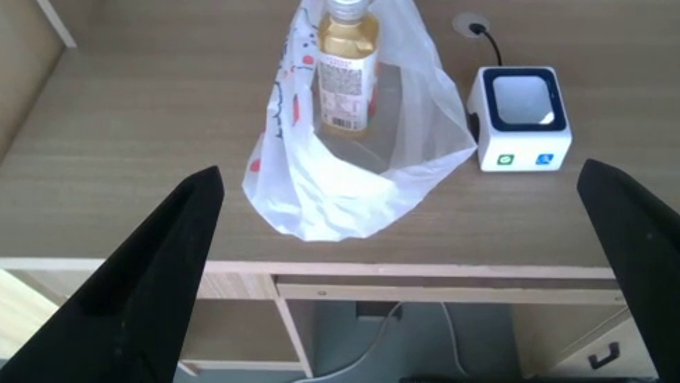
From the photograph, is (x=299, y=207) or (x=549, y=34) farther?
(x=549, y=34)

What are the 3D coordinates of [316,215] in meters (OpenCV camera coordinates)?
(-0.023, 0.025, 0.447)

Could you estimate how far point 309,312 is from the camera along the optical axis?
0.988m

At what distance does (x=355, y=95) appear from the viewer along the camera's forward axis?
514 mm

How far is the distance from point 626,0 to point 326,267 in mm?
659

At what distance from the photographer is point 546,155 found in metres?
0.518

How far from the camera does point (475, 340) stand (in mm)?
1133

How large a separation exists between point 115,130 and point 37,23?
0.196 meters

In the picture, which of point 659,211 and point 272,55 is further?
point 272,55

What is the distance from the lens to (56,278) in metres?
0.563

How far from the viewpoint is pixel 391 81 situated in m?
0.605

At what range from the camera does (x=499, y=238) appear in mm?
491

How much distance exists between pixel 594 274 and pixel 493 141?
0.568 feet

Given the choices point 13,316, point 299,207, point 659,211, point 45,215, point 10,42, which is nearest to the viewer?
point 659,211

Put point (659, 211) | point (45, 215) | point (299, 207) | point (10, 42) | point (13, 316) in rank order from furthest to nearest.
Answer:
point (13, 316)
point (10, 42)
point (45, 215)
point (299, 207)
point (659, 211)

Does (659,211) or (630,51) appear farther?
(630,51)

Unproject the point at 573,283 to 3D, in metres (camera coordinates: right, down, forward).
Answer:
(0.274, 0.109, 0.539)

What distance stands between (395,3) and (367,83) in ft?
0.432

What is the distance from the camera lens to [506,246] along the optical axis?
0.485m

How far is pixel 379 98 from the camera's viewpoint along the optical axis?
1.965 ft

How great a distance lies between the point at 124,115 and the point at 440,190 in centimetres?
40.5

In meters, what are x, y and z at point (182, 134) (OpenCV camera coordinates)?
(-0.194, -0.068, 0.581)

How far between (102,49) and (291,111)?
39.2 centimetres
